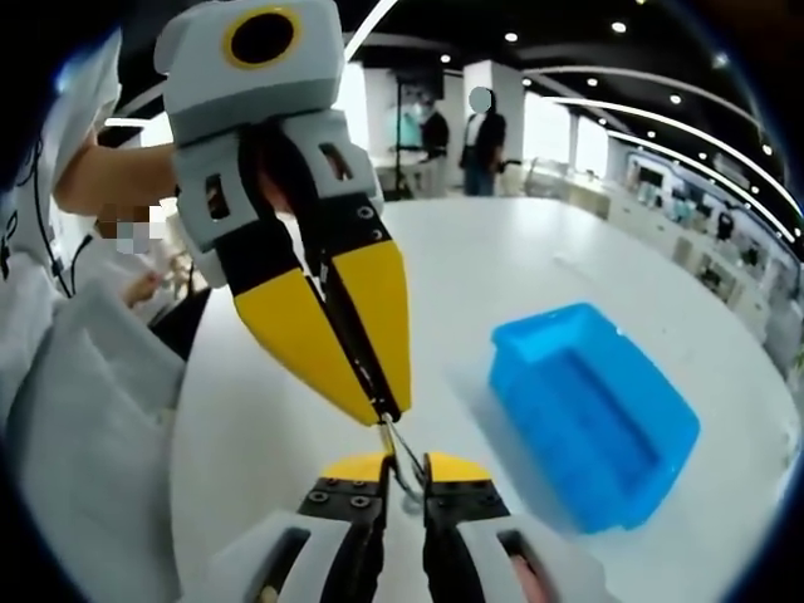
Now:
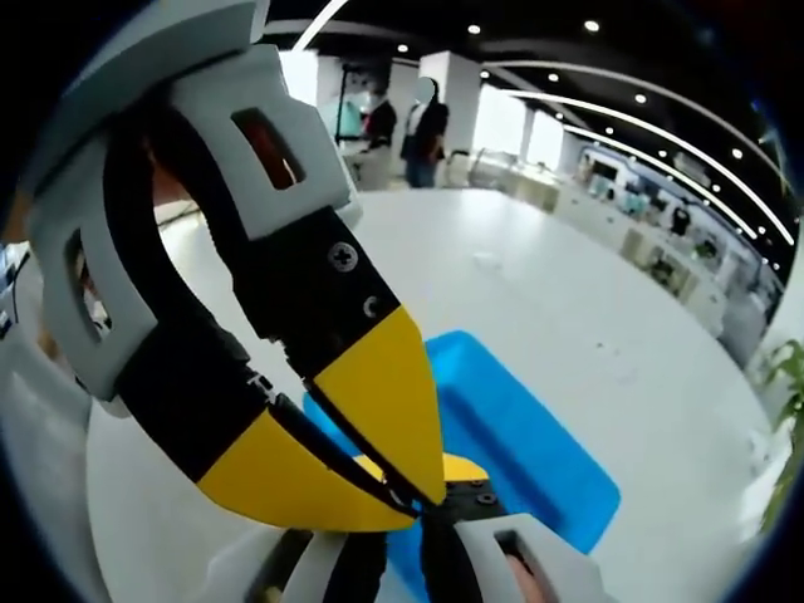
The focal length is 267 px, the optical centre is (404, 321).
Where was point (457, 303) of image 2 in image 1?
[550, 292]
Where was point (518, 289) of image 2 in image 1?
[594, 284]
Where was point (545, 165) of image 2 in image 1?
[594, 172]
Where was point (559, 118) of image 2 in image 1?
[602, 124]
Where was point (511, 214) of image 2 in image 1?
[575, 220]
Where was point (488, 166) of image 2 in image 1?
[541, 176]
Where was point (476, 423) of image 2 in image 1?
[584, 380]
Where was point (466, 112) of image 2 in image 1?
[514, 121]
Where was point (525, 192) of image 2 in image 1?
[578, 201]
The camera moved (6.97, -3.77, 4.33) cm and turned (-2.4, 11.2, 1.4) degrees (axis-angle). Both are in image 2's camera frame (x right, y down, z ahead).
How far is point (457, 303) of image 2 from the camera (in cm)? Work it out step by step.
In image 1: (550, 292)
Lens distortion: too large to triangulate
Depth ≈ 32.1 cm
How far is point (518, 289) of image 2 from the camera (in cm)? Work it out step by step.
In image 1: (594, 284)
Lens distortion: too large to triangulate
Depth ≈ 36.4 cm
